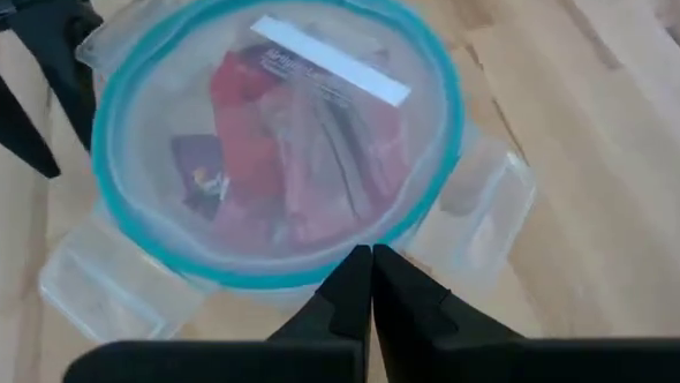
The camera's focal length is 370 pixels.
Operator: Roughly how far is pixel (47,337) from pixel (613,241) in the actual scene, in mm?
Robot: distance from pixel (47,337) to pixel (613,241) is roughly 324 mm
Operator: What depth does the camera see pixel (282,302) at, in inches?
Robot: Measured from the camera, pixel (282,302) is 8 in away.
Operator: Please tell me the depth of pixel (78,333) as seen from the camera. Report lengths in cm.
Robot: Along the camera's viewing axis, pixel (78,333) is 21 cm out.
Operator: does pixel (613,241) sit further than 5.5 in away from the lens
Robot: yes
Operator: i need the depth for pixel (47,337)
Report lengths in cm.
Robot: The camera sees pixel (47,337) at a depth of 21 cm.
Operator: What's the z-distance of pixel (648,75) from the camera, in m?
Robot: Looking through the camera, pixel (648,75) is about 0.25 m away.
